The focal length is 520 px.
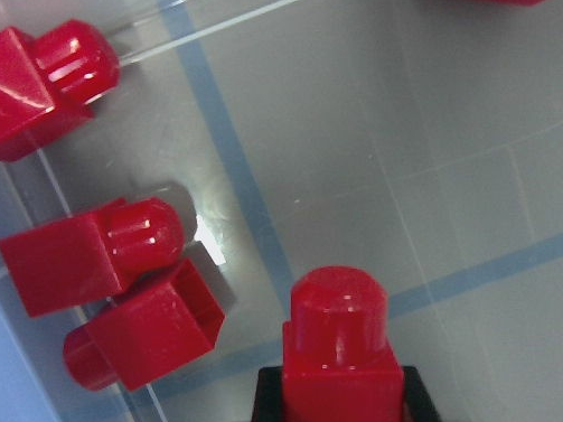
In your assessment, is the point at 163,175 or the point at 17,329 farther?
the point at 163,175

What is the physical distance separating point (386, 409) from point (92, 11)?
173 millimetres

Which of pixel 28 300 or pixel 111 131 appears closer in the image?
pixel 28 300

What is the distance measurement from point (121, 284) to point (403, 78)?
5.17 inches

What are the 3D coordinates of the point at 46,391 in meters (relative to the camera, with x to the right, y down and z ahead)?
(-0.085, 0.065, 0.190)

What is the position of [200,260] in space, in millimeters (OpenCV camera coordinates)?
(-34, 21, 218)

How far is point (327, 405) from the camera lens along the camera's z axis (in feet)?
0.446

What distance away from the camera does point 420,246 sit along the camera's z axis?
0.217 metres

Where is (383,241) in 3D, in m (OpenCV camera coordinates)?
(0.043, 0.013, 0.217)

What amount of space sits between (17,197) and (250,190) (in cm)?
9.3

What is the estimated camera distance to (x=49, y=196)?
212 mm

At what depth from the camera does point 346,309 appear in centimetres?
13.5

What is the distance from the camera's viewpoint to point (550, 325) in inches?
8.82

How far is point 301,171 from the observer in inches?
8.30

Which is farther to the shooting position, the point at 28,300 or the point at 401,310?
the point at 401,310

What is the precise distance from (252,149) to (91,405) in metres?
0.123

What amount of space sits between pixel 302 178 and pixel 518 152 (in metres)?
0.089

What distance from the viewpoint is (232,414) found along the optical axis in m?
0.233

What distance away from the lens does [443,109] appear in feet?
0.675

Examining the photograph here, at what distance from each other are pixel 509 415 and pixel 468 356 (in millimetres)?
36

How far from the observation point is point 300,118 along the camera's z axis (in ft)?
0.678
